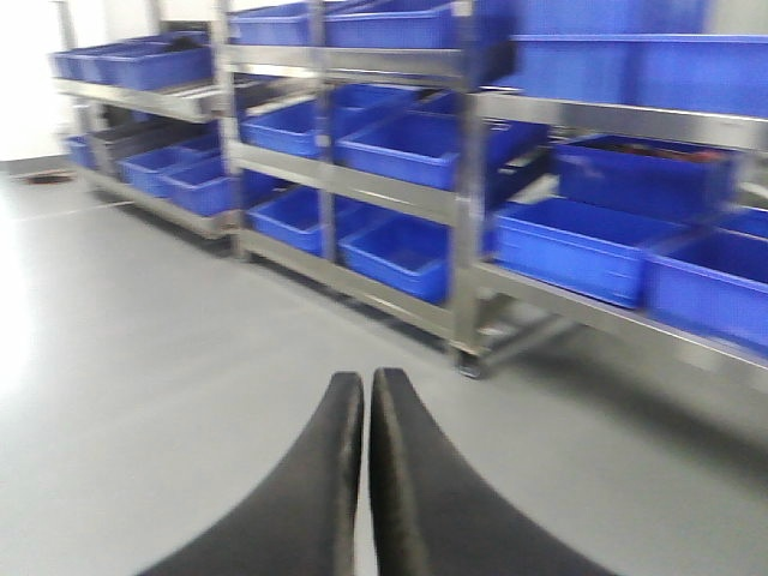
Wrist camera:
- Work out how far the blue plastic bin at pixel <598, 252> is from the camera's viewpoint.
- 149.5cm
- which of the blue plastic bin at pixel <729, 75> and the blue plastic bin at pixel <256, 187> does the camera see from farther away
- the blue plastic bin at pixel <256, 187>
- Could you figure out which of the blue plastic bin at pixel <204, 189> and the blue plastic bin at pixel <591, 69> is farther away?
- the blue plastic bin at pixel <204, 189>
